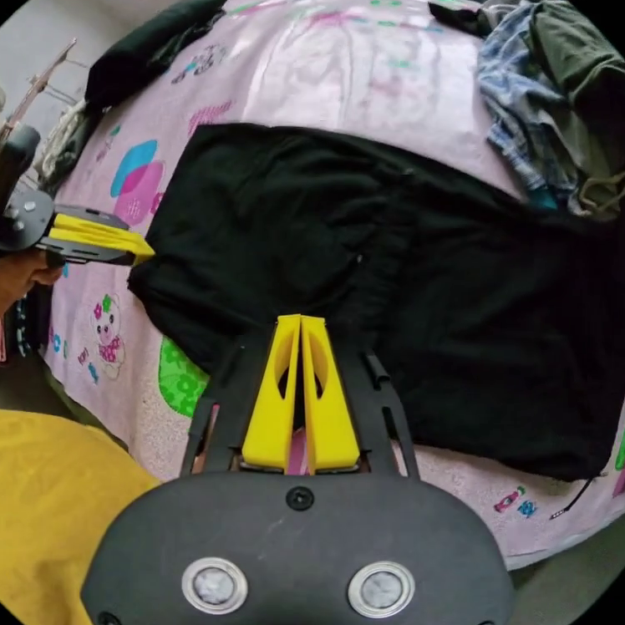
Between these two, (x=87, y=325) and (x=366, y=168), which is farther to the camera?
(x=87, y=325)

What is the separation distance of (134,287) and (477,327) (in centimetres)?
37.1

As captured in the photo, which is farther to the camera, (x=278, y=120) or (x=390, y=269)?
(x=278, y=120)

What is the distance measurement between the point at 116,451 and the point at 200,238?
0.327 m

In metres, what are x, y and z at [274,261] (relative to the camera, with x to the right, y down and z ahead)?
(-0.034, -0.045, 0.203)

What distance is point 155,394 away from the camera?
0.220 metres

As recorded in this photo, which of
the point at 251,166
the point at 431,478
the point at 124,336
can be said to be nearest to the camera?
the point at 431,478

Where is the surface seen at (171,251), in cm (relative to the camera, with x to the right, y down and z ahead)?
(-15.6, -6.8, 22.6)

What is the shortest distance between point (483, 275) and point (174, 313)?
295 millimetres

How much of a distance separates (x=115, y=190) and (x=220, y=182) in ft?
0.915

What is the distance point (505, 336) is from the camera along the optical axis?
0.161 m

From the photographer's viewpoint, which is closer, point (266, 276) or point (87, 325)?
point (266, 276)

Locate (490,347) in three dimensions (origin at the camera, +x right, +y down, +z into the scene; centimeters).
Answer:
(14.9, 2.8, 16.3)

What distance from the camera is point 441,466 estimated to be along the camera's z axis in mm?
165

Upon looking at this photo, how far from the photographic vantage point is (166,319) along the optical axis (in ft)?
0.712

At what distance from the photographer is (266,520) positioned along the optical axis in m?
0.038

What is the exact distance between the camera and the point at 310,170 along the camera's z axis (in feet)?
0.657

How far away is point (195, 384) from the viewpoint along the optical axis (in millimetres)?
220

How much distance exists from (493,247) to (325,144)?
0.183 m

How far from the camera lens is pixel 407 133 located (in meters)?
0.195

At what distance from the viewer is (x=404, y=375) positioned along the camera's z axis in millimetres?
176

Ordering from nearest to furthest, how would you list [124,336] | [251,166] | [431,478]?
[431,478], [251,166], [124,336]

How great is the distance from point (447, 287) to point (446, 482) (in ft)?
0.578
